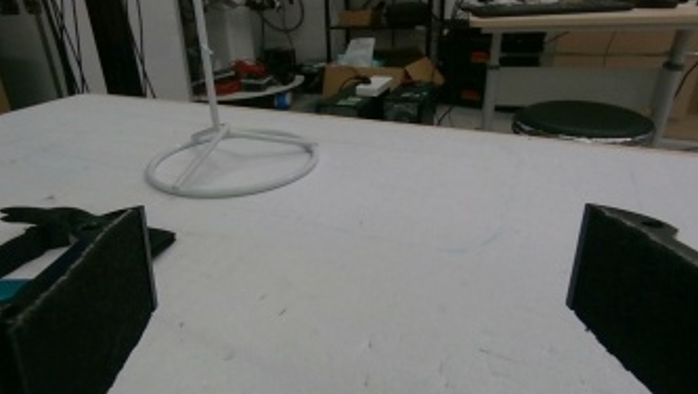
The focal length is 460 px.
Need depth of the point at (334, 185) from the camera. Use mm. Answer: The depth is 324 millimetres.
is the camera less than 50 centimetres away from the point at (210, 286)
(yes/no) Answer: Yes
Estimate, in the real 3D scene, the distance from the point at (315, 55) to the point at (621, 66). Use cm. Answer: About 224.3 centimetres.
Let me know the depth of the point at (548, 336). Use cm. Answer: Roughly 18.6 centimetres from the viewpoint.
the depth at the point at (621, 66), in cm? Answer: It's about 197.5 centimetres away.
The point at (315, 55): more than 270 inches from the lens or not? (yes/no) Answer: No
